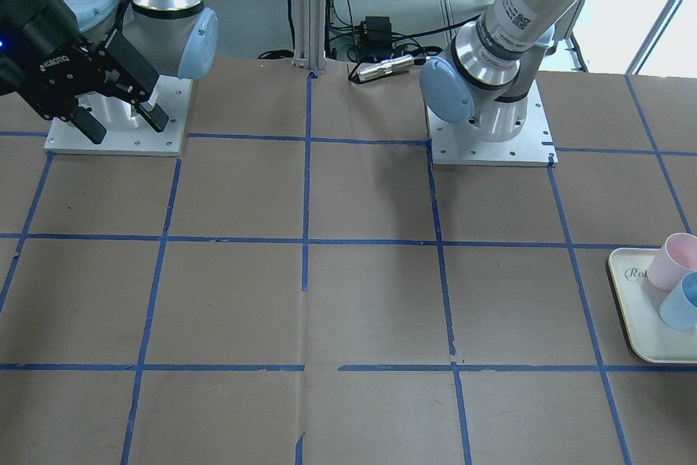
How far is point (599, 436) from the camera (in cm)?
82.5
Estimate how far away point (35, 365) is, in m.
0.834
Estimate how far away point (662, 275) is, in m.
0.919
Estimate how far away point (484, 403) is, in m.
0.837
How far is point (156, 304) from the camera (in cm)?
89.7
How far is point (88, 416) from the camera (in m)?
0.800
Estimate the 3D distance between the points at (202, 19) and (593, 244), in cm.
78.1
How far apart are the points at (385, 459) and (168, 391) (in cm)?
33.9
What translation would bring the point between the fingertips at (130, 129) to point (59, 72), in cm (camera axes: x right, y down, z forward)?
-3.9, -3.3, -7.0
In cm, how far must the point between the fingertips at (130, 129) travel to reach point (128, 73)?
9.9
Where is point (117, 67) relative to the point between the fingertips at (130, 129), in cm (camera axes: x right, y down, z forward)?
2.5, -2.8, -9.4
